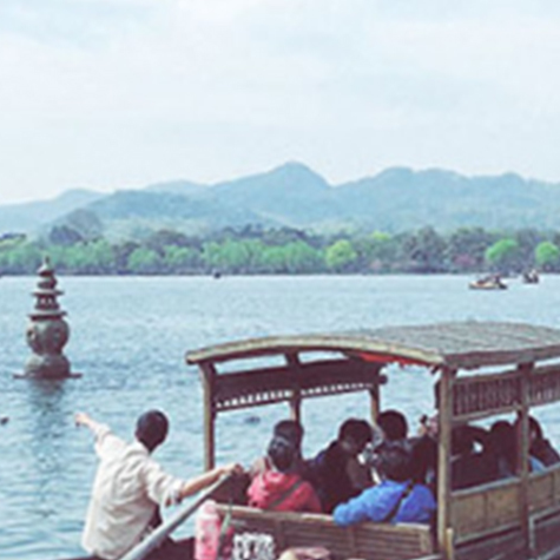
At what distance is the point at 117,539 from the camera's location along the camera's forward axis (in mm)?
10991

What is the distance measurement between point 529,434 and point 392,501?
3468mm

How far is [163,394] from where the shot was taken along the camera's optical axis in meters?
40.6

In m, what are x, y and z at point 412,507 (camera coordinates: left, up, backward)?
(-1.21, -2.08, -12.08)

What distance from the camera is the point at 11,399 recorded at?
38.1 m

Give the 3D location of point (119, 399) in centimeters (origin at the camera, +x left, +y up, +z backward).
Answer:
(477, -355, -3941)

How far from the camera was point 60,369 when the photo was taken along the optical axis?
42.0 metres

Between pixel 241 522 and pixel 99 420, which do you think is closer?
pixel 241 522

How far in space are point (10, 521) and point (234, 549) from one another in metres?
8.05

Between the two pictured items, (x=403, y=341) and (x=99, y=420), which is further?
(x=99, y=420)

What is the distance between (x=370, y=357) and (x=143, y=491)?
12.7 ft

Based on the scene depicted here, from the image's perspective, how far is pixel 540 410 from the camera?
34428 mm

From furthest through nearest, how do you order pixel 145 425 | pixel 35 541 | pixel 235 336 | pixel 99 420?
pixel 235 336
pixel 99 420
pixel 35 541
pixel 145 425

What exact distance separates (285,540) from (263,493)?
489mm

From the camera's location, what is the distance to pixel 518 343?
13502 mm

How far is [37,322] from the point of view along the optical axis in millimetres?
41020

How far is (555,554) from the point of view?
13.7 m

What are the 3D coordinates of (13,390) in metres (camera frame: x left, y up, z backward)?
(8.18, -3.40, -40.63)

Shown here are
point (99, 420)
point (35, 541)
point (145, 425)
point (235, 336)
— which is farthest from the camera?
point (235, 336)

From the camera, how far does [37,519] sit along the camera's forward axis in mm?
19655

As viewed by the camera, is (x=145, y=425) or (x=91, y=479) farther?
(x=91, y=479)

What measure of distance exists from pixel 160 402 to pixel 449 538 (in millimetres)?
26838

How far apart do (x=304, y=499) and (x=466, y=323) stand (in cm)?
365
